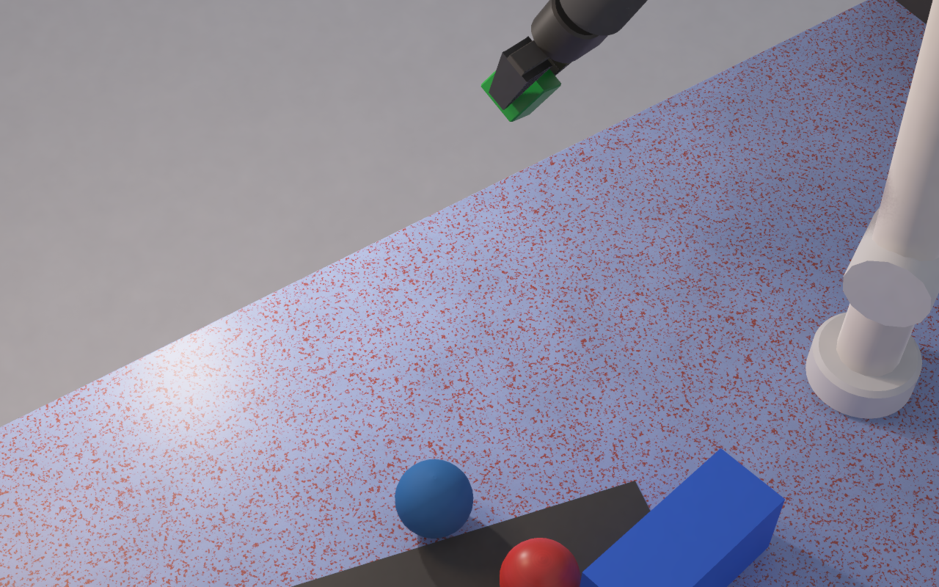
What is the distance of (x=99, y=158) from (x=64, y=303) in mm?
262

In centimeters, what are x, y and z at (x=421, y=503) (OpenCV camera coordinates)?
(-3.4, 14.8, 111.3)

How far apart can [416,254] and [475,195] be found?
0.09 metres

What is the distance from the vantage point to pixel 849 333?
1.20m

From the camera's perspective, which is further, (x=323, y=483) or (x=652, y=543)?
(x=323, y=483)

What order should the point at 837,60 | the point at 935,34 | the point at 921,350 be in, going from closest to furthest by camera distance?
the point at 935,34
the point at 921,350
the point at 837,60

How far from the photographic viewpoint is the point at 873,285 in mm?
1127

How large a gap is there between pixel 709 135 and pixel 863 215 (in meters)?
0.15

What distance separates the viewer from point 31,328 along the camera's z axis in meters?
2.03

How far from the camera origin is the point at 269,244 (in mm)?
2129

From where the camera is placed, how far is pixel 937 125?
1.01m

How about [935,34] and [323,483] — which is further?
[323,483]

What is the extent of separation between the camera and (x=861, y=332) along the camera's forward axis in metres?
1.18

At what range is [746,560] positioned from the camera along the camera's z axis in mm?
1129

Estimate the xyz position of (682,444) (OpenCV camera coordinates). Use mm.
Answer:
(163, 116, 1212)

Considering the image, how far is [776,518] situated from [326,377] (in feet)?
1.19

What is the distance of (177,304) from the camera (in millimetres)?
2059
